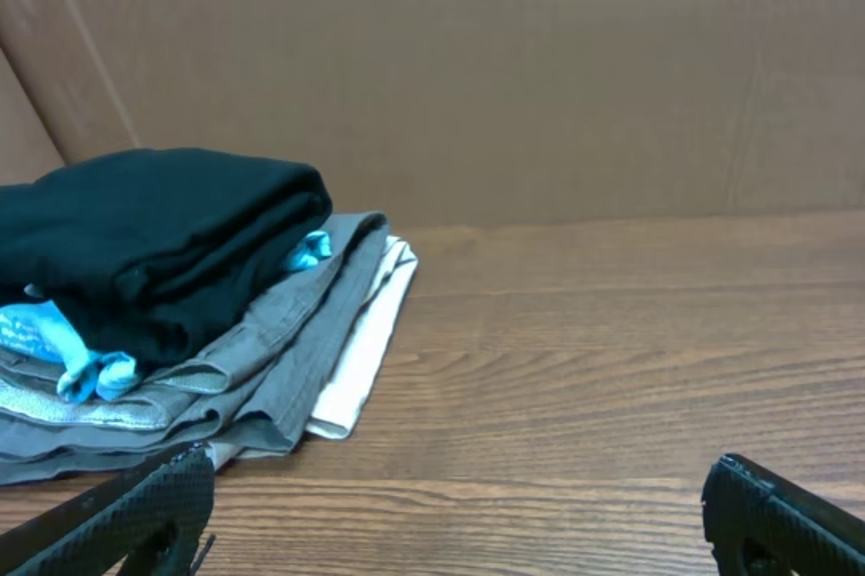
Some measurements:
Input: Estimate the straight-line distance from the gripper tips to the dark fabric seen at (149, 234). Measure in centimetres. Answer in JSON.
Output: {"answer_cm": 30.2}
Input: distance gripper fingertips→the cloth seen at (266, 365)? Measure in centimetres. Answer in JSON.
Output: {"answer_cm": 25.8}
